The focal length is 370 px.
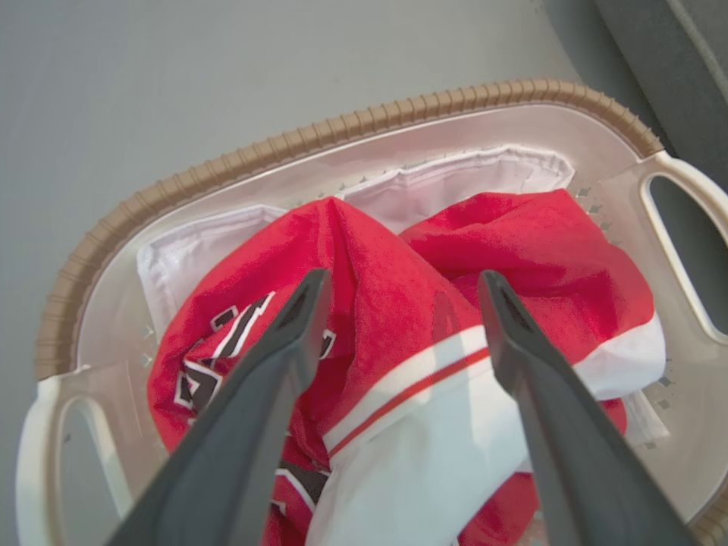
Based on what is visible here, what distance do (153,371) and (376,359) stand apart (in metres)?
0.083

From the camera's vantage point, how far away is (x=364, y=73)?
323 millimetres

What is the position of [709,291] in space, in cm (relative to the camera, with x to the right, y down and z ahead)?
(34.1, 1.9, 33.0)

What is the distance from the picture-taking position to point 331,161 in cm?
17.0

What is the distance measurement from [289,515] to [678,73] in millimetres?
402

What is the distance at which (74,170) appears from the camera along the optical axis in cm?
28.7

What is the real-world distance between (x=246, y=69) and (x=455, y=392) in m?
0.311

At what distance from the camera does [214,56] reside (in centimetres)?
31.0

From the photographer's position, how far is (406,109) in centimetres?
16.2

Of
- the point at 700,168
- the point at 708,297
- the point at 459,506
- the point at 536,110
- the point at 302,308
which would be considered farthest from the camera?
the point at 708,297

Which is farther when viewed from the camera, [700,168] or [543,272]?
[700,168]

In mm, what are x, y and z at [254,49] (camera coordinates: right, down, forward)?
(-94, -192, 315)

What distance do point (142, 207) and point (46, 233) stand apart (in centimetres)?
20.2

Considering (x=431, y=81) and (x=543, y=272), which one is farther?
(x=431, y=81)

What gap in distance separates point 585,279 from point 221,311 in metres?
0.162

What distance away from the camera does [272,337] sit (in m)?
0.084

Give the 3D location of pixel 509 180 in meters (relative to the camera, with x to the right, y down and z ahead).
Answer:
(0.092, -0.059, 0.225)

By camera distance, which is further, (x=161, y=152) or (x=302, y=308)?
(x=161, y=152)

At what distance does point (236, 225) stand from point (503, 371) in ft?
0.440

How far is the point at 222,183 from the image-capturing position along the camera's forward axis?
15.2cm

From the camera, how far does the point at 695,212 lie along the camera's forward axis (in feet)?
1.074

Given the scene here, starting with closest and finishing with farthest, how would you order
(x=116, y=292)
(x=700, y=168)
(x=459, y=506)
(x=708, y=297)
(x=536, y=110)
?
(x=459, y=506) → (x=116, y=292) → (x=536, y=110) → (x=700, y=168) → (x=708, y=297)

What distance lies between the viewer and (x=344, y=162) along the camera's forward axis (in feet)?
0.576
